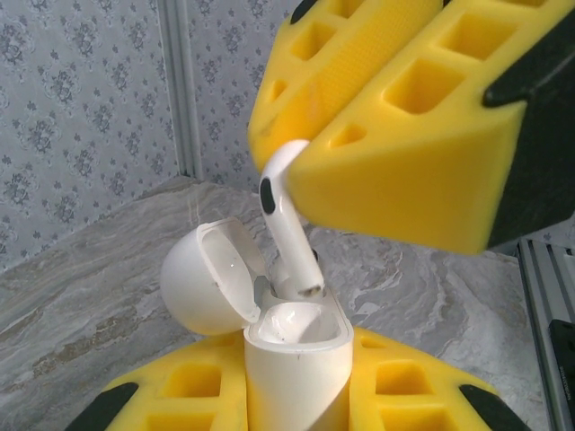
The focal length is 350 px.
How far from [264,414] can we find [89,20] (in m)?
0.693

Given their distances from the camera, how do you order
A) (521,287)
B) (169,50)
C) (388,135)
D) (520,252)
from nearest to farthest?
(388,135) → (521,287) → (520,252) → (169,50)

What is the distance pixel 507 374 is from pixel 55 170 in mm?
703

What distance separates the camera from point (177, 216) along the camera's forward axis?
0.670 m

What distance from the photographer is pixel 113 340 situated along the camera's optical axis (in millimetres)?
417

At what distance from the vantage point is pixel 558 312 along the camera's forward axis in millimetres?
477

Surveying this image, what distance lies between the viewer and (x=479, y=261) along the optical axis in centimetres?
57.4

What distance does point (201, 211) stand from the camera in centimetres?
69.0

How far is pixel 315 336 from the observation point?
0.223 ft

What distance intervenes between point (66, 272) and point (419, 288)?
52.3 centimetres

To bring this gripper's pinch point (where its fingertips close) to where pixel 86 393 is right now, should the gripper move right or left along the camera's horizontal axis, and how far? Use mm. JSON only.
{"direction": "left", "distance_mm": 207}

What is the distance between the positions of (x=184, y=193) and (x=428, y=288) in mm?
514

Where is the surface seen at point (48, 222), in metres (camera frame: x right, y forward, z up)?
(-0.396, 0.584, -0.011)

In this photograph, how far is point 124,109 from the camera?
67.6 cm

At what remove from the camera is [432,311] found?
1.564 ft

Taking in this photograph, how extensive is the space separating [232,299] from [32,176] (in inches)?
24.22

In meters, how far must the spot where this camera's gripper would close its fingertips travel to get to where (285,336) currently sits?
0.028

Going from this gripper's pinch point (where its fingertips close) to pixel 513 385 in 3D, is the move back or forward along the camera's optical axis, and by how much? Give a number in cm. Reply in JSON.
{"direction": "forward", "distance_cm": 29.2}

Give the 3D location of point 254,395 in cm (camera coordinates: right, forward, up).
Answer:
(-0.5, 6.2, -3.2)

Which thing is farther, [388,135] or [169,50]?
[169,50]

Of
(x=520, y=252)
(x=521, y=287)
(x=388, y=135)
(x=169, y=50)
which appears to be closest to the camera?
(x=388, y=135)

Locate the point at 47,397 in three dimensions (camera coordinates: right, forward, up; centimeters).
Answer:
(-24.2, 35.3, -18.4)

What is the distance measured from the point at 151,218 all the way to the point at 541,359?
63.1cm

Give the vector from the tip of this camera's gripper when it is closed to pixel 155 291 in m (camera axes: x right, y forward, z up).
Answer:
(-0.184, 0.399, -0.072)

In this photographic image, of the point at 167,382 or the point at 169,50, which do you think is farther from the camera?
the point at 169,50

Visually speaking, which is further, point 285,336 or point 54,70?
point 54,70

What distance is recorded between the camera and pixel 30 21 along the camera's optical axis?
0.490 m
